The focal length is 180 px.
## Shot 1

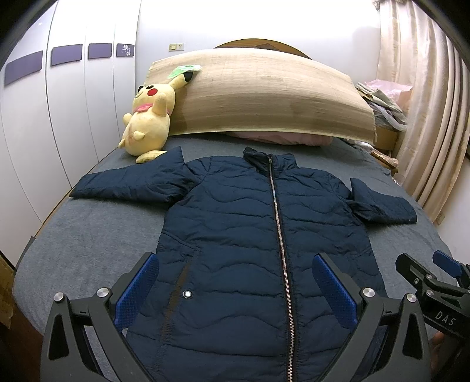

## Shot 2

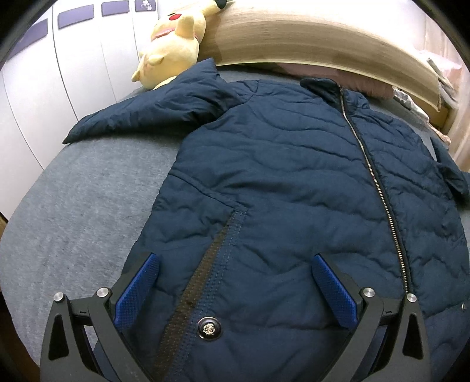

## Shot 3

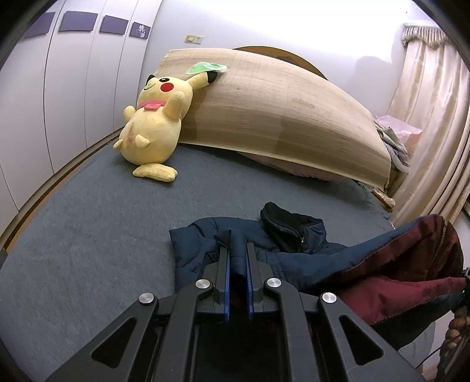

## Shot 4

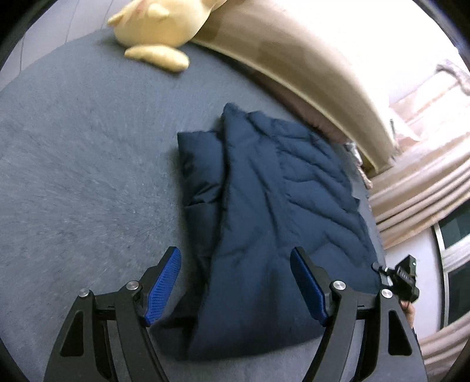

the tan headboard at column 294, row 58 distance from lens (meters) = 0.393
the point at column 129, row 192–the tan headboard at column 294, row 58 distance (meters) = 0.562
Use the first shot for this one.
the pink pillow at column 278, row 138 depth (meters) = 0.748
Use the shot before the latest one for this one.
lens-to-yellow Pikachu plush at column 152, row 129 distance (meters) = 0.390
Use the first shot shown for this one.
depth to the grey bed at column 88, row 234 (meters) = 0.287
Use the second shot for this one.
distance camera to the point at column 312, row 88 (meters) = 0.290
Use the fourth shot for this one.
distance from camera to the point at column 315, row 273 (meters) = 0.081
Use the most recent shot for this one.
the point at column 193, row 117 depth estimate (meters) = 0.237
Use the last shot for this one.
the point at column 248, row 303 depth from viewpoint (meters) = 0.124
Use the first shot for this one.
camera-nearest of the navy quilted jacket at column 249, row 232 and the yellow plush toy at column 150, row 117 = navy quilted jacket
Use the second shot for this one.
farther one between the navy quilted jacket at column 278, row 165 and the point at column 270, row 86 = point at column 270, row 86
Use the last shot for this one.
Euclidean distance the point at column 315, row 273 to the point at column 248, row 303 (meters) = 0.069
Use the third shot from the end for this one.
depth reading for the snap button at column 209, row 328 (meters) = 0.078
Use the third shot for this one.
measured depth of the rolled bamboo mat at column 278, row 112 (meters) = 0.552
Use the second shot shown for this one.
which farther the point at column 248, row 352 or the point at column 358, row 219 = point at column 358, row 219
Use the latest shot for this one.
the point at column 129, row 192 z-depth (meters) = 0.143
